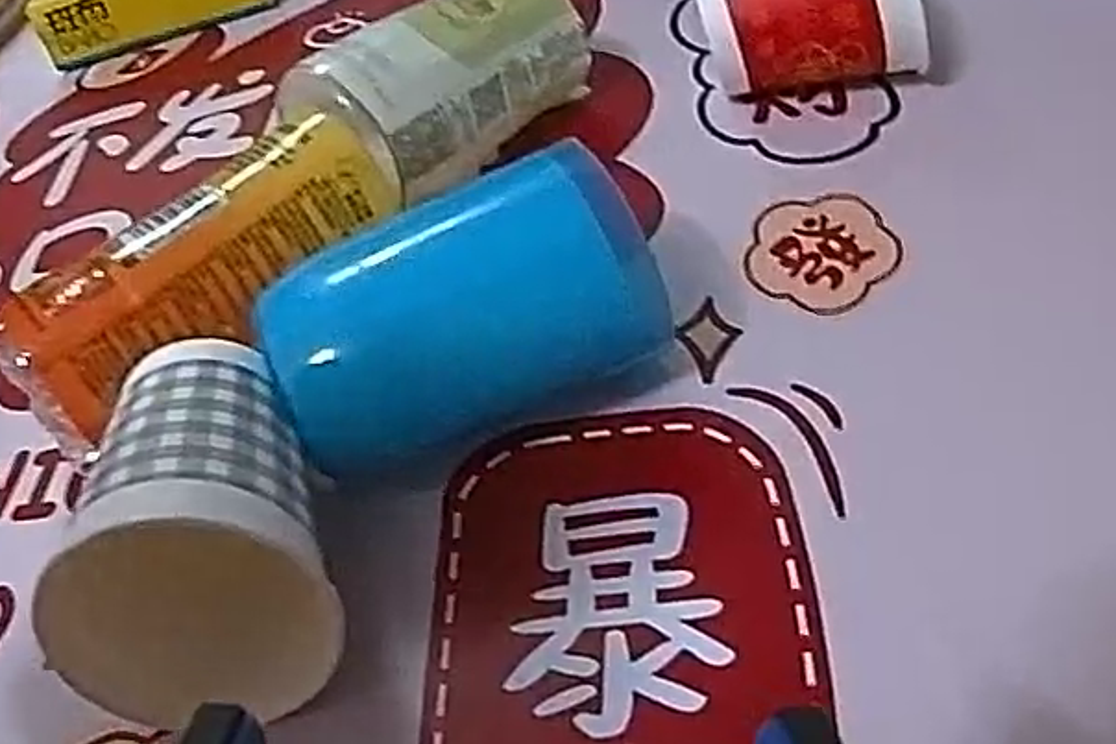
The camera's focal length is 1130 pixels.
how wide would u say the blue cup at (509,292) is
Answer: 2.4 inches.
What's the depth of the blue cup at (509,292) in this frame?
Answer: 11.2 inches.
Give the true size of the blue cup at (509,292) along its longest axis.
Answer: 3.9 inches.
